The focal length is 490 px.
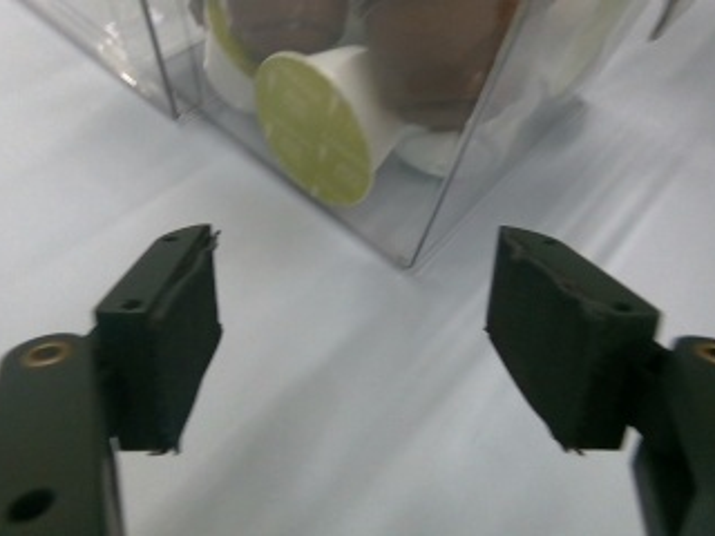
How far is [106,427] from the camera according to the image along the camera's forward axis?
60 millimetres

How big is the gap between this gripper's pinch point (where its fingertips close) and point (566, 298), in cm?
4.5

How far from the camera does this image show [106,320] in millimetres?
70

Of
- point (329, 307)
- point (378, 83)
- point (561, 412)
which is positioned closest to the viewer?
point (561, 412)

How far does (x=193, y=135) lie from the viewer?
20.1 cm

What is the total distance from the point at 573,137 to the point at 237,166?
0.477ft

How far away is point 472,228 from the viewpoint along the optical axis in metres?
0.185

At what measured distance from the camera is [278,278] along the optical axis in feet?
0.543

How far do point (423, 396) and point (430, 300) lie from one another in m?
0.034

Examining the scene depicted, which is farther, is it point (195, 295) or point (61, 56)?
point (61, 56)

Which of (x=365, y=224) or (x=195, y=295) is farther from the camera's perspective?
(x=365, y=224)

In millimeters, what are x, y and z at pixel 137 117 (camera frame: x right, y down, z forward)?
(-96, -66, 204)

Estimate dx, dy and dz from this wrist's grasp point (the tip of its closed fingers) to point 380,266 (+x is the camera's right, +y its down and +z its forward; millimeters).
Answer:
(6, -2, 59)

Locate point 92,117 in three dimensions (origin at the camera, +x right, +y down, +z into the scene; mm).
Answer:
(-115, -66, 202)

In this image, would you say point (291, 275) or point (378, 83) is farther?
point (291, 275)

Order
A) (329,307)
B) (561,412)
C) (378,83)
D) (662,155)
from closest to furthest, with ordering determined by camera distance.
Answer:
(561,412)
(378,83)
(329,307)
(662,155)

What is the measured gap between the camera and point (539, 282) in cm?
8.9

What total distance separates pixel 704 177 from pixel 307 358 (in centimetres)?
18.3

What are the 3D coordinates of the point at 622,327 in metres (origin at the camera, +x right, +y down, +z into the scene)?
(0.039, 0.009, 0.073)

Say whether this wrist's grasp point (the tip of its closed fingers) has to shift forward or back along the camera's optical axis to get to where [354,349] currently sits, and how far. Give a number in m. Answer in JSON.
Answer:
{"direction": "forward", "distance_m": 0.041}

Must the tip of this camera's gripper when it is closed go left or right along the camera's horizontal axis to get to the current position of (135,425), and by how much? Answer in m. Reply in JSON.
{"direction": "left", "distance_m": 0.037}

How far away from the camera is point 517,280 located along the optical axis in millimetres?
96

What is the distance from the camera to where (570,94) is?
21.4 cm

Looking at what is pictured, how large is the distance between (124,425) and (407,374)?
0.303 ft

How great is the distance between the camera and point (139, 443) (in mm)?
76

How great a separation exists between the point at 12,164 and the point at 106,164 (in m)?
0.037
